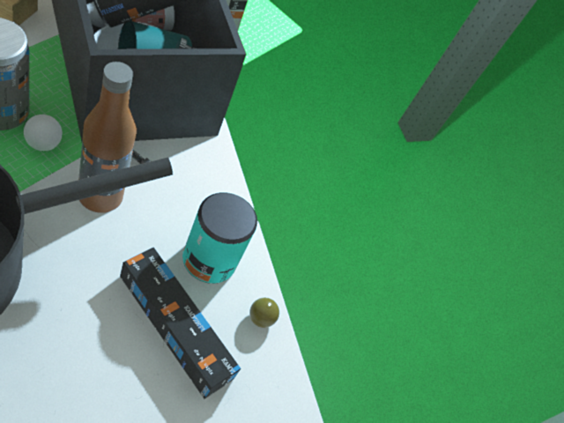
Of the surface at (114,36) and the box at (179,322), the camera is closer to the box at (179,322).
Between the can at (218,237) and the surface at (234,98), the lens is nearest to the can at (218,237).
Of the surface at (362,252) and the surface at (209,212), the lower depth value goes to the surface at (209,212).
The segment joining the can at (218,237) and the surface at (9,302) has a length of 25 cm.
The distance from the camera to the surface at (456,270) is 211 cm.
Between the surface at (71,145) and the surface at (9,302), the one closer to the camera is the surface at (9,302).
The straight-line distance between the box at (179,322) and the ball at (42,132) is 31 cm.
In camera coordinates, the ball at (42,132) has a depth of 87 cm.
